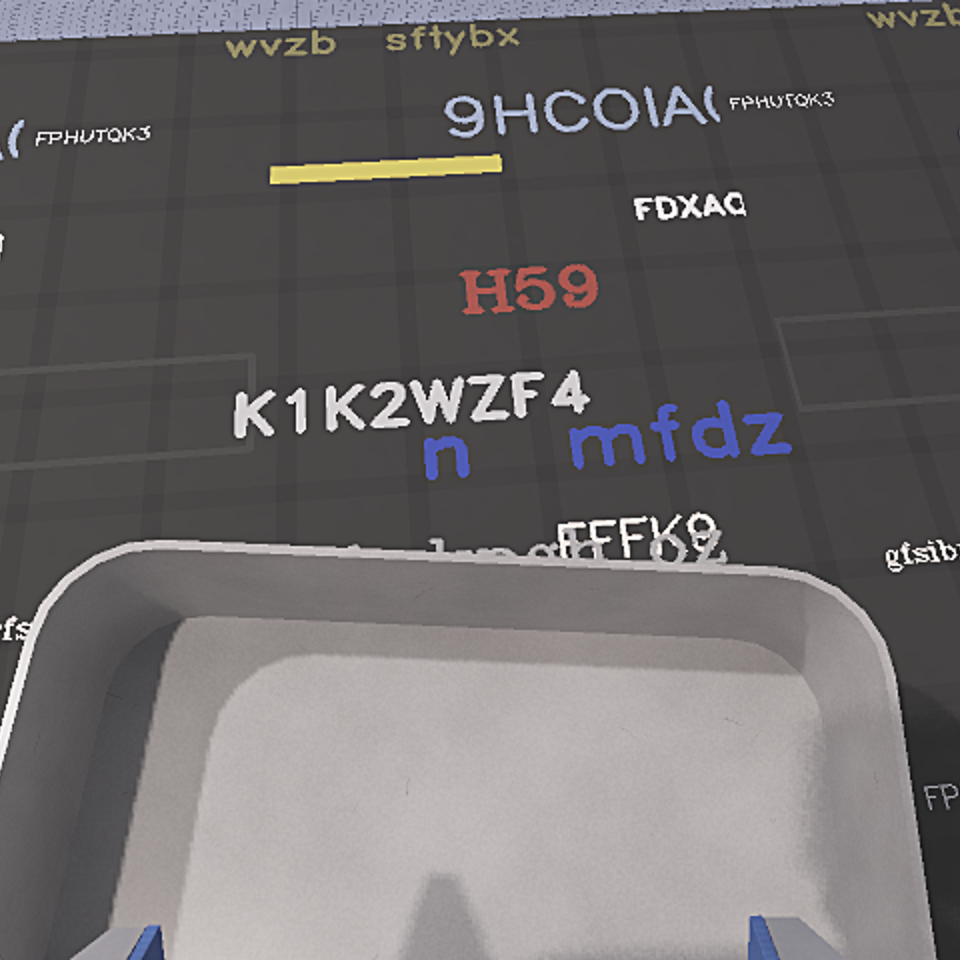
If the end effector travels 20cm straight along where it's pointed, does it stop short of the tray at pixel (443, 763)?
No.
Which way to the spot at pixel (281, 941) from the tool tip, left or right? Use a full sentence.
From the hand's current position, the spot at pixel (281, 941) is to the left.
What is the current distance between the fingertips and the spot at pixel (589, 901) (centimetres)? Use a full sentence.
The distance separating the spot at pixel (589, 901) from the fingertips is 10.1cm.
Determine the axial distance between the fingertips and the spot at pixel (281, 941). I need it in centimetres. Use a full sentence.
Along the tool axis, the spot at pixel (281, 941) sits beyond the tool tip by 7.6cm.
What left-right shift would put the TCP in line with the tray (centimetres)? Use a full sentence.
In the left-right direction, the tray is displaced from the claw by 1.0cm to the left.
